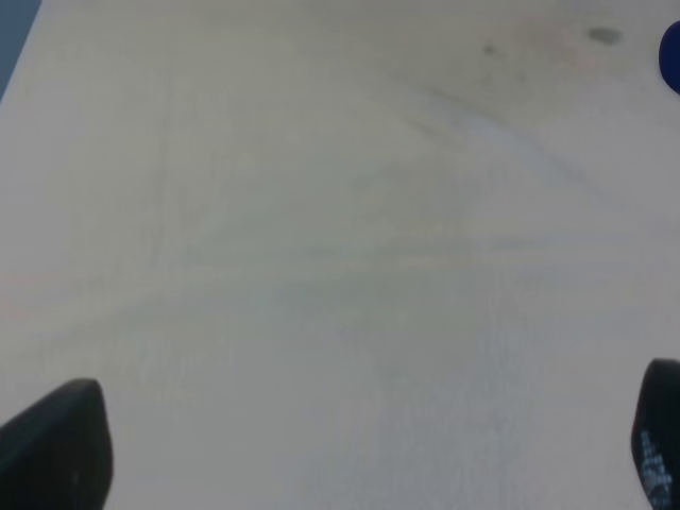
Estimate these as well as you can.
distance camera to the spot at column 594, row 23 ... 0.520 m.
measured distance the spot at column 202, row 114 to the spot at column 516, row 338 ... 0.272 m.
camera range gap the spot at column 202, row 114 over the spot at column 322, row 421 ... 0.122 m.
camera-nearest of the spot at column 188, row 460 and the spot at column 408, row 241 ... The spot at column 188, row 460.
